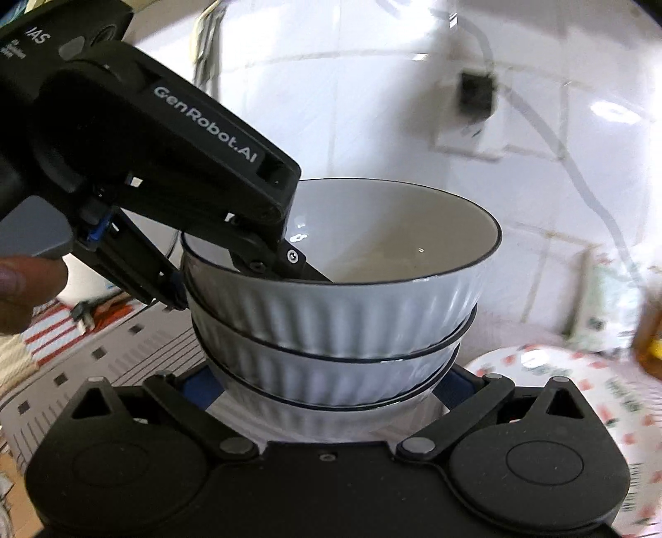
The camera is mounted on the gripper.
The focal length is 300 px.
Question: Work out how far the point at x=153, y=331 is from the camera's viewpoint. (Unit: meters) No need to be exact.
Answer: Roughly 0.30 m from the viewpoint.

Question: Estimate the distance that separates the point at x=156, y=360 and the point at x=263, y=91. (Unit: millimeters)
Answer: Around 403 mm.

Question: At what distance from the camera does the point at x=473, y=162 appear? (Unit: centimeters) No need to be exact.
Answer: 33 cm or so.

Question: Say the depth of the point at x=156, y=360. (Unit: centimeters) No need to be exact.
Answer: Looks like 26 cm.

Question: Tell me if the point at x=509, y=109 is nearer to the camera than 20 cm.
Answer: no

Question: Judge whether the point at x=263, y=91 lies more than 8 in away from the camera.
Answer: yes

